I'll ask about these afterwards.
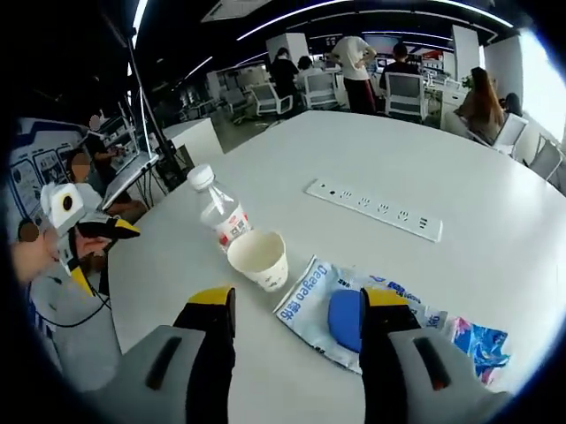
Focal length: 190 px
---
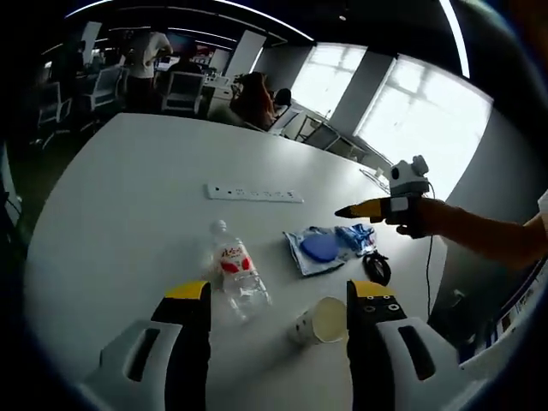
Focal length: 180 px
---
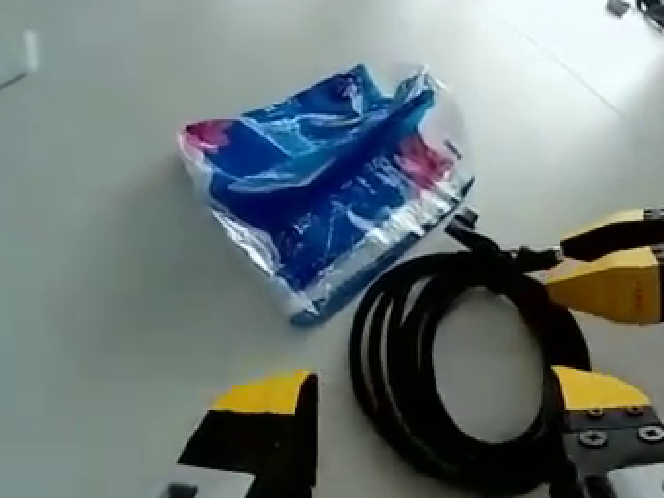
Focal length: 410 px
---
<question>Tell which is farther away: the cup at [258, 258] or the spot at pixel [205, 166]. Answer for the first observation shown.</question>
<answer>the cup at [258, 258]</answer>
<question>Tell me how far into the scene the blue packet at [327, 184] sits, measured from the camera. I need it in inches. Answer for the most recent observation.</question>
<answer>around 7.0 inches</answer>
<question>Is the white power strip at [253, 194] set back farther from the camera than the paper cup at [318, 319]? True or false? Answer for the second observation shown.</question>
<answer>true</answer>
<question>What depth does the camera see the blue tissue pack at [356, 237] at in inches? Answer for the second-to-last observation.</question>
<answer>around 19.3 inches</answer>
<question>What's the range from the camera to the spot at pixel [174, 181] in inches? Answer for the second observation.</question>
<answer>around 15.4 inches</answer>
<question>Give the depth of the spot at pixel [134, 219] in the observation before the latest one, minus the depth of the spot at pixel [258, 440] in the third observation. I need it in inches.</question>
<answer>6.9 inches</answer>
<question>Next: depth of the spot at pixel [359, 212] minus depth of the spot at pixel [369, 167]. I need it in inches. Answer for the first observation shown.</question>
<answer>around -4.1 inches</answer>
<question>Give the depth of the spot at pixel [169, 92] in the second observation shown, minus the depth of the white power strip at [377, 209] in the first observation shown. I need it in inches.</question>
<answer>50.2 inches</answer>
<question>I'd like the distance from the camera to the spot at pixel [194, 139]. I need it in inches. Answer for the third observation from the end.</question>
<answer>around 67.3 inches</answer>
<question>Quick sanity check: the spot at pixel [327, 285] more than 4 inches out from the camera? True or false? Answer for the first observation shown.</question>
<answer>true</answer>
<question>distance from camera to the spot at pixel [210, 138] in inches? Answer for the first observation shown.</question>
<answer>around 73.2 inches</answer>
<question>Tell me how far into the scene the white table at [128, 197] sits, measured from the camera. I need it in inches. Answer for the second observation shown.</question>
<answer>around 11.4 inches</answer>
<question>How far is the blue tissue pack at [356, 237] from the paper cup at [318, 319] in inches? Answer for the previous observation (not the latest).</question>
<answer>around 13.4 inches</answer>
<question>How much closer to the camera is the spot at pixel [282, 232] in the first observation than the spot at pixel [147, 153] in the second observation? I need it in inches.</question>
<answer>3.2 inches</answer>
